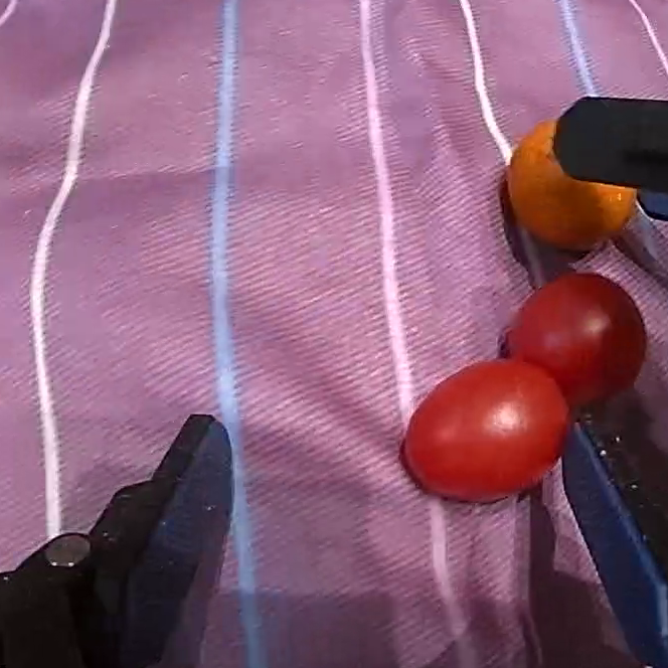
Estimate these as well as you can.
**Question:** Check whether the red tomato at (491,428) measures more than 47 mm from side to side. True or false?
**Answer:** false

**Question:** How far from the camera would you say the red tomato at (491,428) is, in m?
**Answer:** About 0.117 m from the camera.

